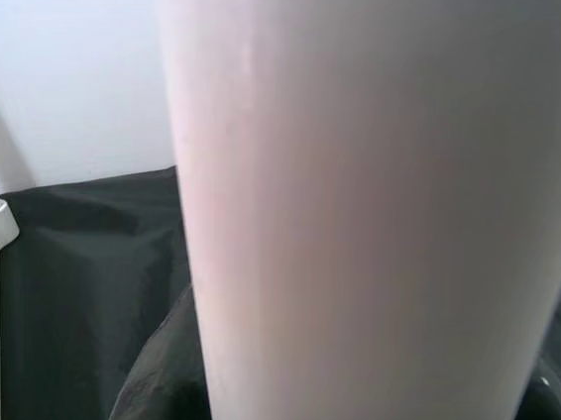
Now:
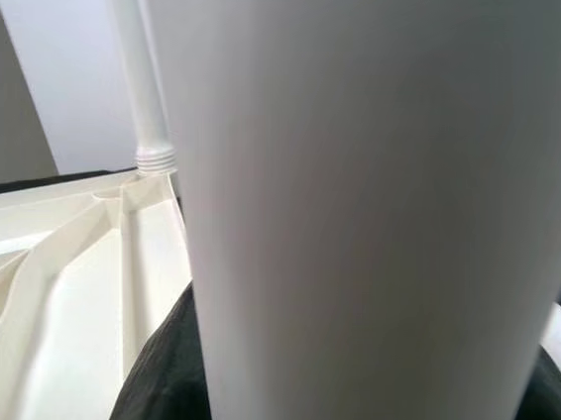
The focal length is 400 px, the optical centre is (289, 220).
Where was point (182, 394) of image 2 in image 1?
on the gripper
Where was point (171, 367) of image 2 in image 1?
on the gripper
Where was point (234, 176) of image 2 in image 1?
moved
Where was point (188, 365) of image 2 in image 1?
on the gripper
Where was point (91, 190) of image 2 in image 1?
out of view
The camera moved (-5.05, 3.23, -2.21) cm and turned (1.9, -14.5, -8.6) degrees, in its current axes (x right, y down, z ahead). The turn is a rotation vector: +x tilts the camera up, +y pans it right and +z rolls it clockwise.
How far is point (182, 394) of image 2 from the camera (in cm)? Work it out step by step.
In image 1: it moves with the camera, so can't triangulate
Depth by eye ≈ 5.8 cm
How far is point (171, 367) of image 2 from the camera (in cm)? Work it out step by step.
In image 1: it moves with the camera, so can't triangulate
Depth by eye ≈ 5.9 cm
